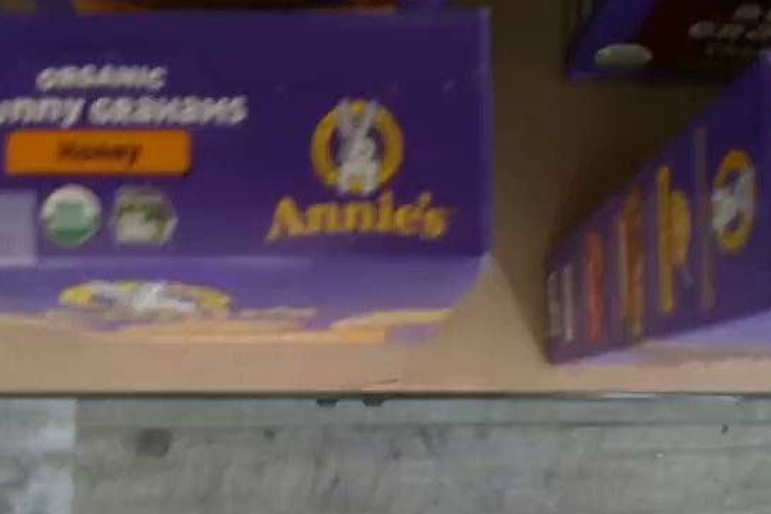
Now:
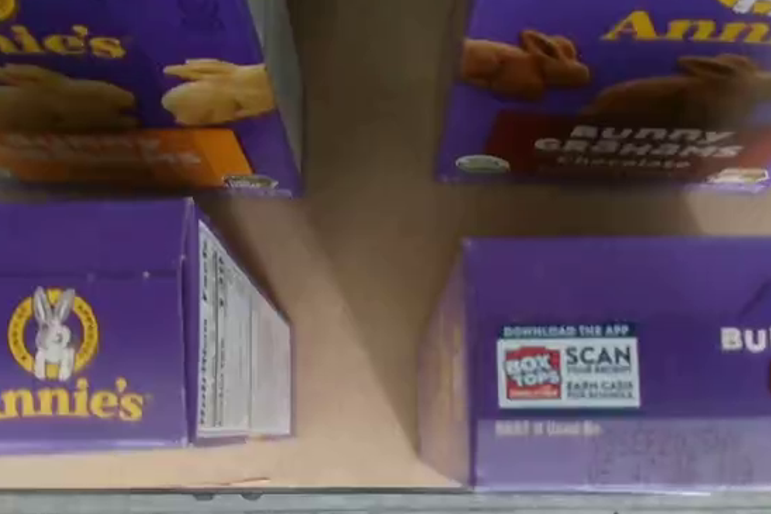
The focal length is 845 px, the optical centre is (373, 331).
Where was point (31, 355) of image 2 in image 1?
[336, 168]
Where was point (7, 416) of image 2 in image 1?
[310, 231]
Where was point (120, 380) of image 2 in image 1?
[425, 194]
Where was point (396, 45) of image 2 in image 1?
out of view
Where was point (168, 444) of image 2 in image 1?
[470, 260]
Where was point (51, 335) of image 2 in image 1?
[355, 148]
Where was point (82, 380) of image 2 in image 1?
[387, 193]
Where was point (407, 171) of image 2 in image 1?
[534, 73]
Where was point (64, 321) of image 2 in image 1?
[368, 134]
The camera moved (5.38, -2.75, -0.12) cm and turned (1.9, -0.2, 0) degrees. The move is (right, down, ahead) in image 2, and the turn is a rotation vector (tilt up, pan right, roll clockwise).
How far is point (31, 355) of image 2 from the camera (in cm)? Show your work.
In image 1: (336, 168)
Lens distortion: small
Without the rotation = (336, 168) rotated by (-1.9, 0.2, 0) degrees = (339, 197)
Parallax in x = 339 - 31 = 308 px
Pixels from centre = 339 - 373 = -34 px
Depth = (focal length × move right - pixels from centre × move ahead) / parallax = (845 × 5.38 - (-34) × (-0.12)) / 308 = (4546.1 - 4.08) / 308 = 4542.02 / 308 = 14.7 cm
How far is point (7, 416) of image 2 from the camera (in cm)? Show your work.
In image 1: (310, 231)
Lens distortion: small
Without the rotation = (310, 231) rotated by (-1.9, 0.2, 0) degrees = (313, 259)
Parallax in x = 313 - 7 = 306 px
Pixels from centre = 313 - 373 = -60 px
Depth = (focal length × move right - pixels from centre × move ahead) / parallax = (845 × 5.38 - (-60) × (-0.12)) / 306 = (4546.1 - 7.2) / 306 = 4538.9 / 306 = 14.8 cm
